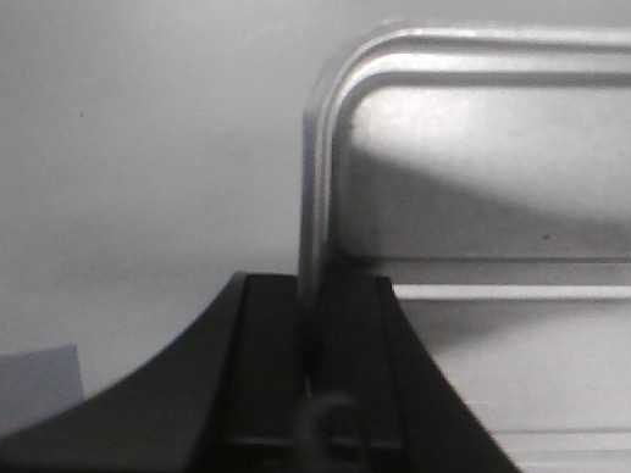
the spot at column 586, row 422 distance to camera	0.172 m
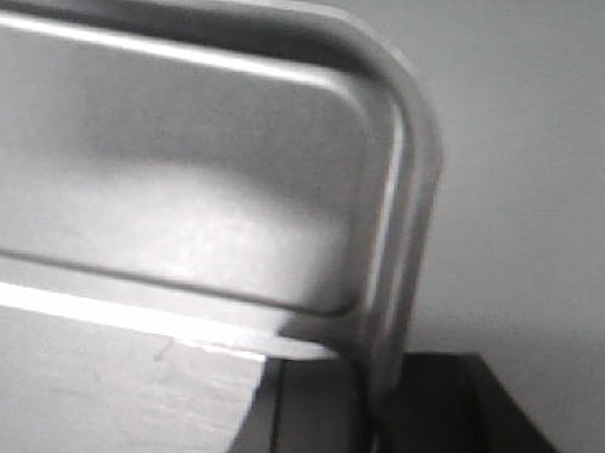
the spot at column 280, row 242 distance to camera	0.129 m
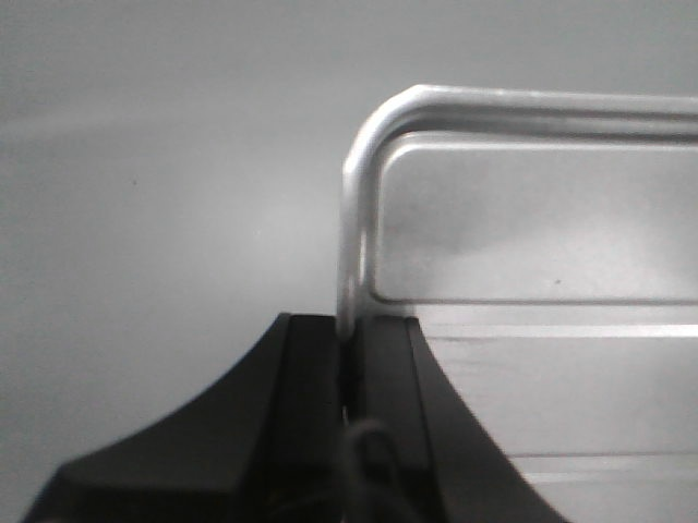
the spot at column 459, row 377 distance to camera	0.145 m
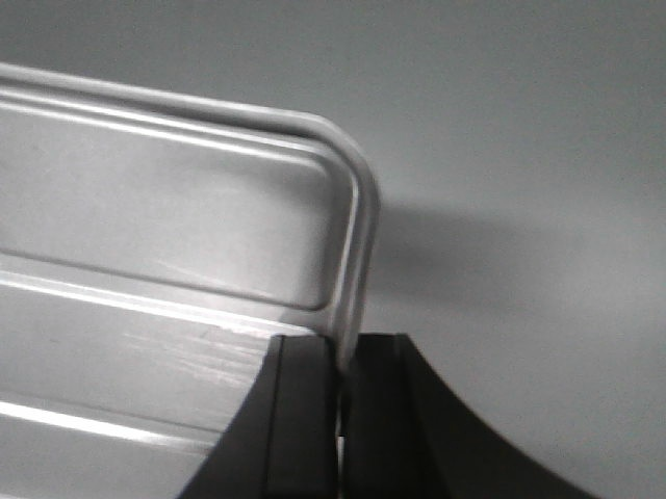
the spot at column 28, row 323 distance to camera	0.157 m
